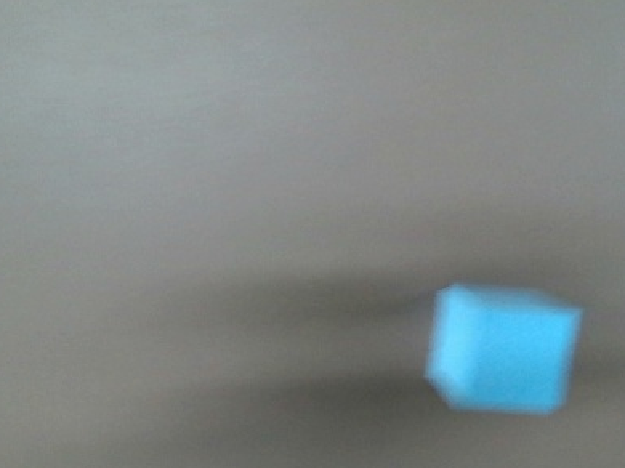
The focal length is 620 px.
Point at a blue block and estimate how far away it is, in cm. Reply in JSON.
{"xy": [502, 346], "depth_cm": 35.2}
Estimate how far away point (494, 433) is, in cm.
42.7
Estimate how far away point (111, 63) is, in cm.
36.8
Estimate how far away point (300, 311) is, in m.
0.41
